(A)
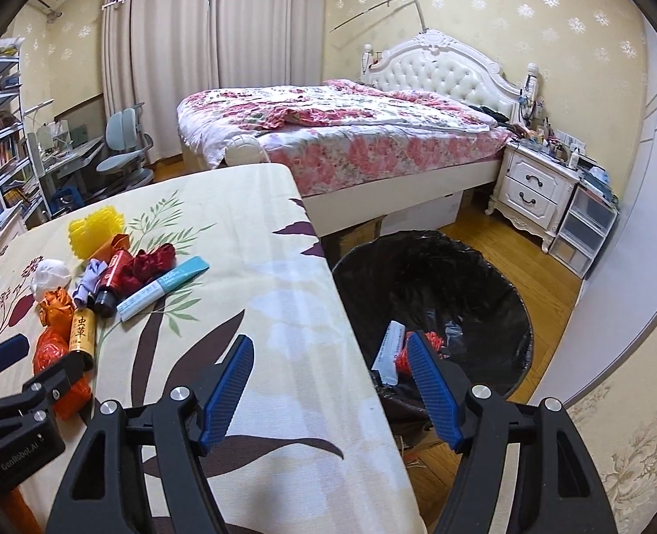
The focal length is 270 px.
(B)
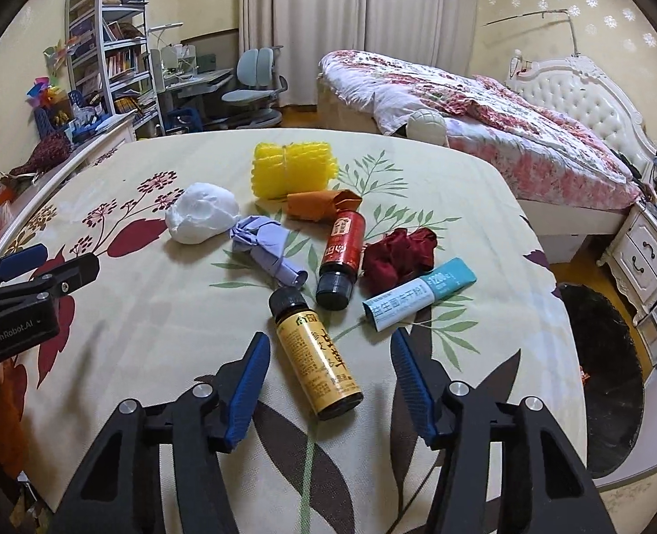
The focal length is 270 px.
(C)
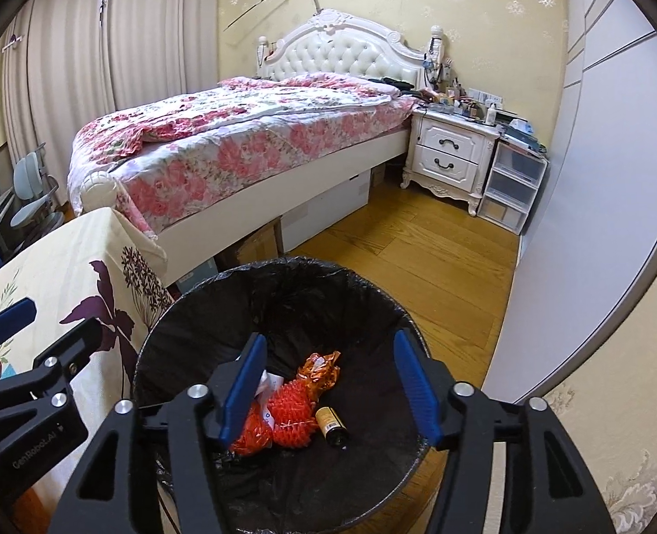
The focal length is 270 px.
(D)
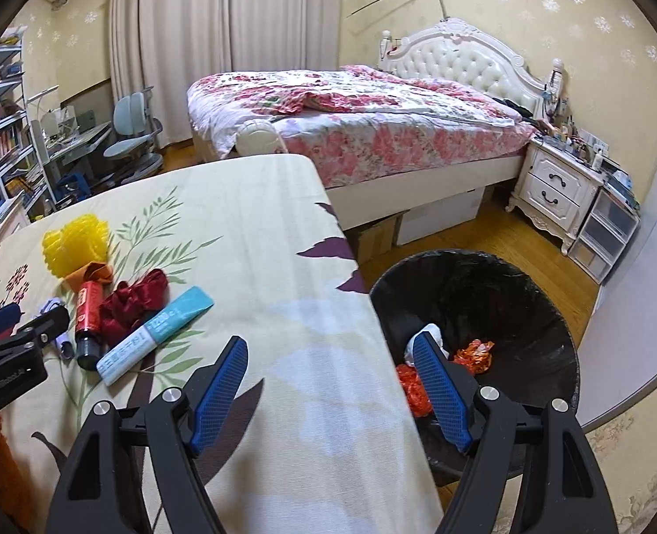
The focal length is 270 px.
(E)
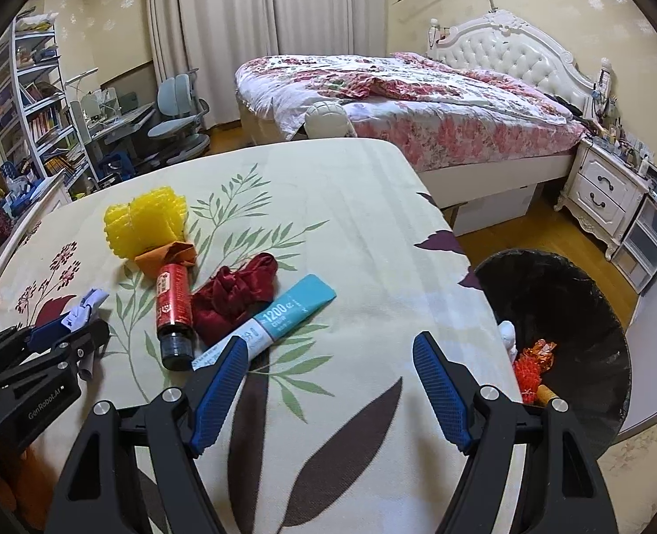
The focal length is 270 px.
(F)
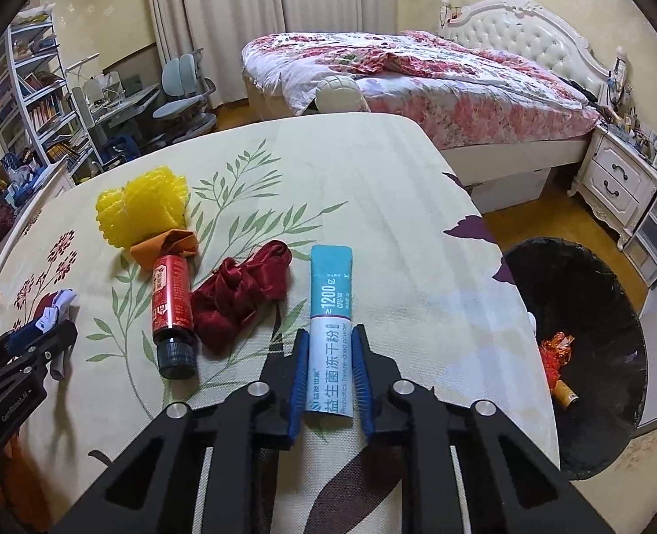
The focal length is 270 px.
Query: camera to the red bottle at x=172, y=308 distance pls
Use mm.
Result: 117
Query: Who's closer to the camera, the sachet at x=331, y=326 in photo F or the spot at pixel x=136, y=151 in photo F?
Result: sachet at x=331, y=326 in photo F
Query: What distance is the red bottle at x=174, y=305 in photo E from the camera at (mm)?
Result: 137
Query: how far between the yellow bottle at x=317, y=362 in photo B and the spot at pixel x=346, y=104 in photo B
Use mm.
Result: 982
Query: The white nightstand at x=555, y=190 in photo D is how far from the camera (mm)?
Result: 1126
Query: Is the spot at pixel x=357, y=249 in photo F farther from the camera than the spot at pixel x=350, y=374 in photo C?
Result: no
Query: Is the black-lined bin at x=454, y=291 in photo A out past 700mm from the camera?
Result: no
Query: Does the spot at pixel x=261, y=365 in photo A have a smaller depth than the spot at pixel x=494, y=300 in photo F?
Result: no
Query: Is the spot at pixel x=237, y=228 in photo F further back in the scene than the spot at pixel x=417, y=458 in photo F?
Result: yes
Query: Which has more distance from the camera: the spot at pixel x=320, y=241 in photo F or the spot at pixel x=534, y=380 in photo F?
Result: spot at pixel x=320, y=241 in photo F
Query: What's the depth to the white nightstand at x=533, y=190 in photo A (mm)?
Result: 1262
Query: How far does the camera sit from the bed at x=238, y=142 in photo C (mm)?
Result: 671
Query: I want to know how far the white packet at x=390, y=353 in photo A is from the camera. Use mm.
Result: 360
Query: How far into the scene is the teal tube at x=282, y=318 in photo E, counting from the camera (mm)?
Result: 146
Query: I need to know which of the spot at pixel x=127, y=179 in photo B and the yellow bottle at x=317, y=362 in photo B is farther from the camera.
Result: spot at pixel x=127, y=179 in photo B
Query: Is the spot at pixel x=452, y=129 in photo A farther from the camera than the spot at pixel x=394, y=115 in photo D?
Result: yes
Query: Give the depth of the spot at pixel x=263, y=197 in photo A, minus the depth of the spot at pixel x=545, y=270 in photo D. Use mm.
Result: -779
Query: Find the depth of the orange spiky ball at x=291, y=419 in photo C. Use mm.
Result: 249
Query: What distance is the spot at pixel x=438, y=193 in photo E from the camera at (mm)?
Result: 814
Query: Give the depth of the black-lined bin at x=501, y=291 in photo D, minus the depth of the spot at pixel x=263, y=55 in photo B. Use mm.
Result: -1442
